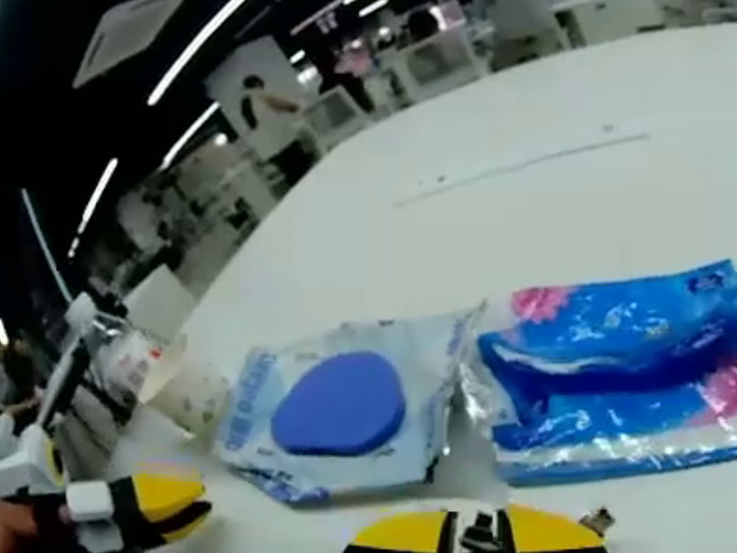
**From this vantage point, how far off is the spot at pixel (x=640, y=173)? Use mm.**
around 253 mm

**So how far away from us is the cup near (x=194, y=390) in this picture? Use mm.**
around 278 mm

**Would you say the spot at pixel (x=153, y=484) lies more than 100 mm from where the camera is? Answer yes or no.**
yes

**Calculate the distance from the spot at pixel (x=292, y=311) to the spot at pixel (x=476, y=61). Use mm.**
around 2442 mm

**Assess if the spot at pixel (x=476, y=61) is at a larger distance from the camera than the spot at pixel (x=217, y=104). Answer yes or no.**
no

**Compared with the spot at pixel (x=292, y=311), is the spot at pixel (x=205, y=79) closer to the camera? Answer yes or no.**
no

